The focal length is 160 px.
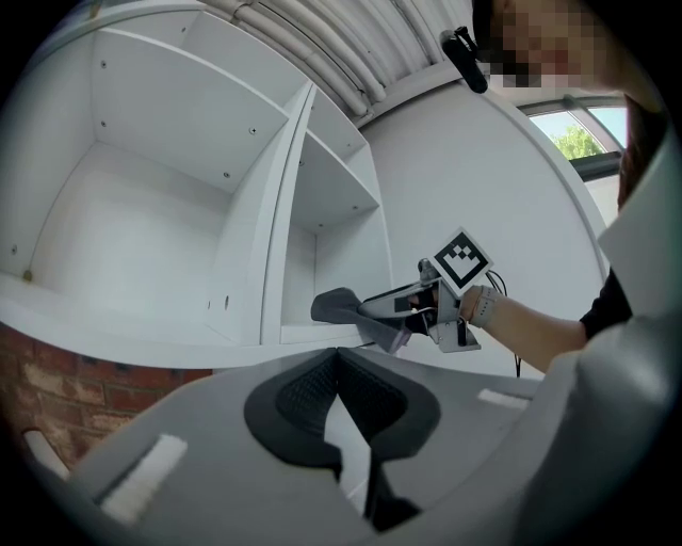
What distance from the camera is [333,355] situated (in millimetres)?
99

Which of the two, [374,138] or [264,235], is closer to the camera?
[264,235]

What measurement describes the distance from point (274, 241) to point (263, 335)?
0.268ft

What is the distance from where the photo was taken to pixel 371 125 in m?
1.075

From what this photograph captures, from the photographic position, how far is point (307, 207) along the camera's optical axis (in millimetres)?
406

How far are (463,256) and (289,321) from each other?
39.7 cm

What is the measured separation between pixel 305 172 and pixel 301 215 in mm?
156

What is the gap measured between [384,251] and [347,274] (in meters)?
0.114

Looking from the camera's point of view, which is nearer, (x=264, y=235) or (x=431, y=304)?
(x=264, y=235)

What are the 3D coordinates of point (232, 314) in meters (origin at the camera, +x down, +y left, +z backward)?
(0.038, 0.095, -0.127)

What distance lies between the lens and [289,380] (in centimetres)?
6.5

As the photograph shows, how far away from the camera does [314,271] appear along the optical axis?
0.509m

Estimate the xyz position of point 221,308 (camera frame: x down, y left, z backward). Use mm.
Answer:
(44, 138, -162)

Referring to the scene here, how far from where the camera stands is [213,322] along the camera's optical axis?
7.14 inches

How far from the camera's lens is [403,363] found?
81mm

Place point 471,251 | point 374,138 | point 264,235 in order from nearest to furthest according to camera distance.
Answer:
point 264,235 → point 471,251 → point 374,138

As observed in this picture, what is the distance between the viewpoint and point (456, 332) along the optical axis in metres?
0.183
